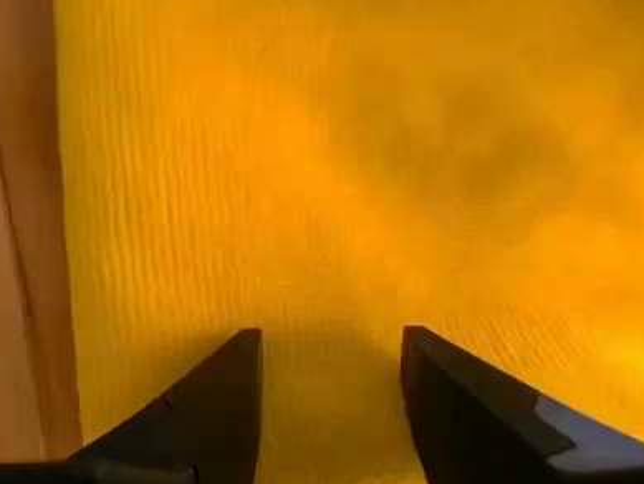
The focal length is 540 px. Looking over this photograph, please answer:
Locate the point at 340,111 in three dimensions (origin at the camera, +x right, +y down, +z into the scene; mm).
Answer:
(4, -29, 121)

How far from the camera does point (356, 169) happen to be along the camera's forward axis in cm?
12.1

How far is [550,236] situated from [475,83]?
3.9cm

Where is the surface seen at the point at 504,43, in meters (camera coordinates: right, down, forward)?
(0.042, -0.046, 0.129)

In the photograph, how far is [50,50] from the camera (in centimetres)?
12.0

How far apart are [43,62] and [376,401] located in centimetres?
10.7

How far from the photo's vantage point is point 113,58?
0.108 metres

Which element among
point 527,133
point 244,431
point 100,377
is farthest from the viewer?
point 527,133

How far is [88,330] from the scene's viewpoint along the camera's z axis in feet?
0.352

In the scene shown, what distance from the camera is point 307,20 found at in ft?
0.392

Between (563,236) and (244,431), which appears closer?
(244,431)

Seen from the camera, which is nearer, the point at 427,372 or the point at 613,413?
the point at 427,372

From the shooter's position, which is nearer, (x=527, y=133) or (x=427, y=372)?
(x=427, y=372)

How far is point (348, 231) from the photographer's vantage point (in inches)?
4.72

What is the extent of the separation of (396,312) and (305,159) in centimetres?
3.9

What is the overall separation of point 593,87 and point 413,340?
0.079m

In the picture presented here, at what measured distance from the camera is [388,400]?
4.51 inches

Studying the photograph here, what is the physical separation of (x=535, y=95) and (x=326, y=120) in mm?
50

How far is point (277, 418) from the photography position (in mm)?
110

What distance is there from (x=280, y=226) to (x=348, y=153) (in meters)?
0.023

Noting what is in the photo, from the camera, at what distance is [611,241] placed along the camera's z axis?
0.438ft

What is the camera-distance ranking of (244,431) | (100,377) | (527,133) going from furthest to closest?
(527,133), (100,377), (244,431)

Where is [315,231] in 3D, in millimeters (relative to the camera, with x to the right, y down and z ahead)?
(-2, -2, 118)
